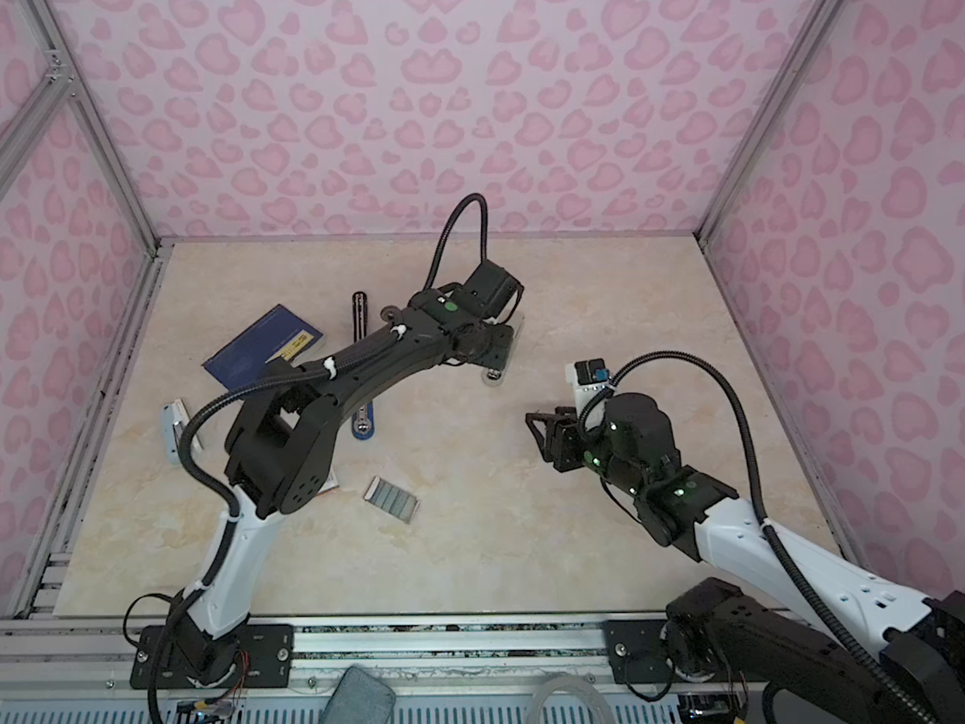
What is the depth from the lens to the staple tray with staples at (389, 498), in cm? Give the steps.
True span ≈ 8.3 cm
Edge pixels: (364, 485), (414, 510)
Apparent span = √((414 - 364)² + (510 - 485)²) = 56 px
Focal length ≈ 580 px
Depth = focal length × true span / apparent span = 580 × 8.3 / 56 = 86.0 cm
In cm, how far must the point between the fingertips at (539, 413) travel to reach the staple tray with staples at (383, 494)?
26.6
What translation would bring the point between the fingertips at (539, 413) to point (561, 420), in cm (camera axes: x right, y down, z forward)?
0.7, -1.0, -8.9
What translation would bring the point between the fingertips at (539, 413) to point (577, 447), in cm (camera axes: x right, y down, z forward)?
2.4, 2.1, -10.6
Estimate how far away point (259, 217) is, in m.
1.22
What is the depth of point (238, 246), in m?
1.22
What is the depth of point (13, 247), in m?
0.85
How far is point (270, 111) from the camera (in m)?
1.03
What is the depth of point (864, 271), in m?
0.88
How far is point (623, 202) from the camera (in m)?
1.21
